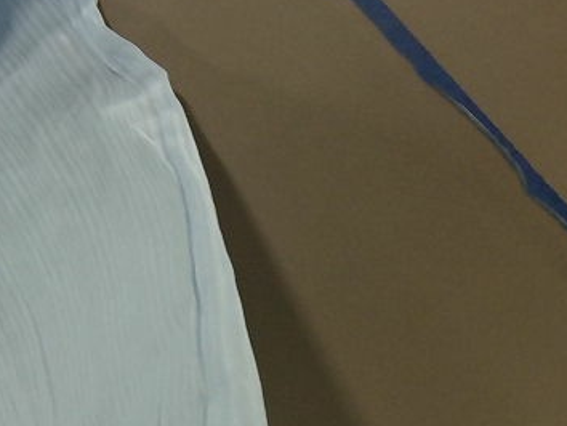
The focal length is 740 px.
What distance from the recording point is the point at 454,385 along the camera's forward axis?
0.322 meters

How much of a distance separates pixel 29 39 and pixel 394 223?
20.9 centimetres

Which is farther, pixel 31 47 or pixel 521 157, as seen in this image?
pixel 31 47

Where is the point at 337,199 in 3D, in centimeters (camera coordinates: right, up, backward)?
(2.4, 0.6, -34.0)

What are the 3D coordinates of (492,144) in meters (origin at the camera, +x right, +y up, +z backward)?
(0.089, 0.029, -0.326)

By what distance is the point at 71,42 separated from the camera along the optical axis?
37.0cm

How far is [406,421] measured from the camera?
32.5cm

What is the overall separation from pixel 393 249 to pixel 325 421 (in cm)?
8.3

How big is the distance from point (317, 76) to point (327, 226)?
70mm

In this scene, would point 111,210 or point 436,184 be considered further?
point 111,210

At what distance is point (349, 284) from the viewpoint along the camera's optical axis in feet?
1.100

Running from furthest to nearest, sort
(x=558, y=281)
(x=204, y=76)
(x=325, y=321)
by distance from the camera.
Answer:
(x=204, y=76) → (x=325, y=321) → (x=558, y=281)

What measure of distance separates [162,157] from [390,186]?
0.358 feet

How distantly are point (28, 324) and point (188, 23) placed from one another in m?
0.172

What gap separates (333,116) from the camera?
343 millimetres

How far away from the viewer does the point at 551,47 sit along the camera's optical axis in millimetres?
325

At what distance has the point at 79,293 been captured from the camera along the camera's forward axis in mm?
364

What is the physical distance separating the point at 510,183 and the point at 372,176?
58mm

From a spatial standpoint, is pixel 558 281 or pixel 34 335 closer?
pixel 558 281

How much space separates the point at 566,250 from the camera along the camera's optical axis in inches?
12.43

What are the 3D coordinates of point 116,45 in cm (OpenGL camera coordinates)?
(-8.3, 8.3, -36.6)

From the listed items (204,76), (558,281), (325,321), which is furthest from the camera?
(204,76)

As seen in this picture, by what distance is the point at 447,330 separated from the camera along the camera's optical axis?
0.324 metres
